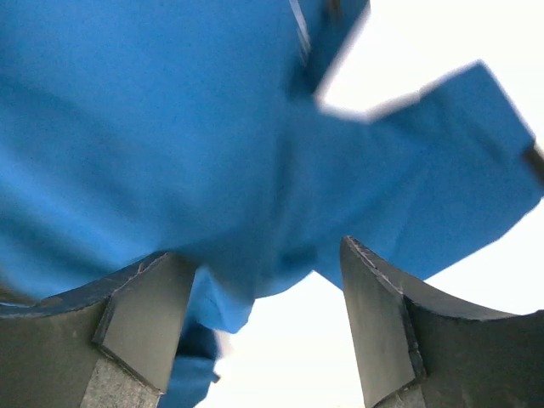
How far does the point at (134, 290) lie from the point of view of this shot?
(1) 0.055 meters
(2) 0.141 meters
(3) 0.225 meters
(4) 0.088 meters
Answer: 4
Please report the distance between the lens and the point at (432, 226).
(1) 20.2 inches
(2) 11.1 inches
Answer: 2
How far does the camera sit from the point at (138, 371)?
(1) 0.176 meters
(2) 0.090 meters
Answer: 2
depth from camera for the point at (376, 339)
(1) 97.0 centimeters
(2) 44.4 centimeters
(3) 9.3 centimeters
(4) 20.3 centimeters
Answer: 3
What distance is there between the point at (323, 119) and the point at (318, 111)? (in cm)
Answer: 0.7 centimeters
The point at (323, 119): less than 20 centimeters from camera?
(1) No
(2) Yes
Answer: 1
